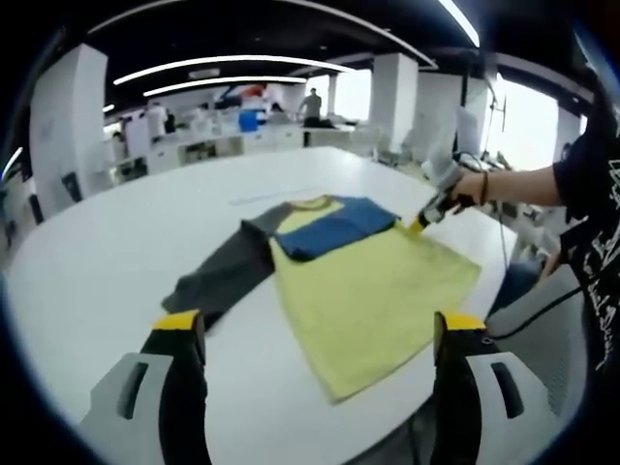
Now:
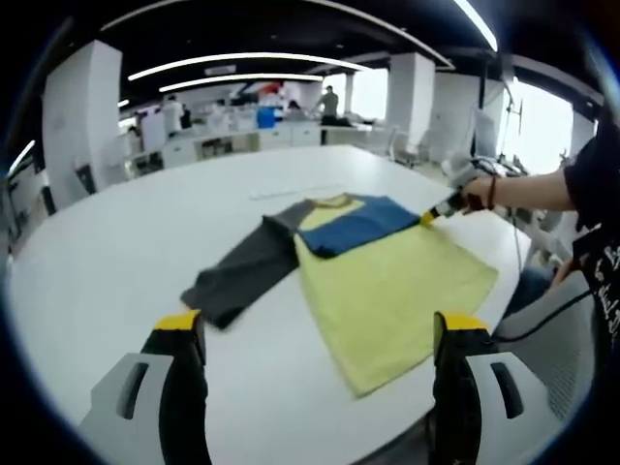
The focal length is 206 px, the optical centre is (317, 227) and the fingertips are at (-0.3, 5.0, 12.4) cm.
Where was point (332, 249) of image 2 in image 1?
[309, 252]
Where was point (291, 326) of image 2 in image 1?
[268, 331]
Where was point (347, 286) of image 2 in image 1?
[324, 289]
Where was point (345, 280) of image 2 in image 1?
[322, 283]
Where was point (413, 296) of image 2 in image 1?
[393, 297]
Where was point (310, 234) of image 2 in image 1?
[286, 238]
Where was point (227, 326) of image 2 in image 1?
[207, 331]
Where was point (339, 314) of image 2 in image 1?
[316, 317]
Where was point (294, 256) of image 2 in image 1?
[270, 260]
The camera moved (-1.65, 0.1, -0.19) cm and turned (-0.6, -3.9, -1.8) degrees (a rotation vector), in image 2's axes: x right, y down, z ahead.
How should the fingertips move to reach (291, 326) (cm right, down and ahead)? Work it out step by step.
Match in image 1: (268, 331)
Lens distortion: too large to triangulate
Depth by eye ≈ 23.4 cm
Right of the camera ≈ -3.3 cm
Down from the camera ≈ 12.4 cm
From the fingertips = (right, down, depth) - fingertips = (-3.3, 12.4, 23.4) - (-0.3, 5.0, 12.4) = (-3.0, 7.4, 11.0) cm
Between the fingers? no
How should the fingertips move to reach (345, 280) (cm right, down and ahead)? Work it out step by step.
Match in image 1: (322, 283)
Lens distortion: small
Corrected for the turn = (322, 283) rotated by (0.6, 3.9, 1.8) degrees = (334, 281)
Disparity in x = 334 - 345 = -11 px
Pixels from centre = 334 - 317 = 17 px
Depth = (focal length · move right - pixels from centre · move ahead) / disparity = (206 · (-1.65) - 17 · (-0.19)) / (-11) = (-339.9 - (-3.23)) / (-11) = -336.67 / (-11) = 30.6 cm
Right of the camera ≈ 4.2 cm
Down from the camera ≈ 8.1 cm
From the fingertips = (right, down, depth) - fingertips = (4.2, 8.1, 30.6) - (-0.3, 5.0, 12.4) = (4.5, 3.1, 18.2) cm
Between the fingers? no
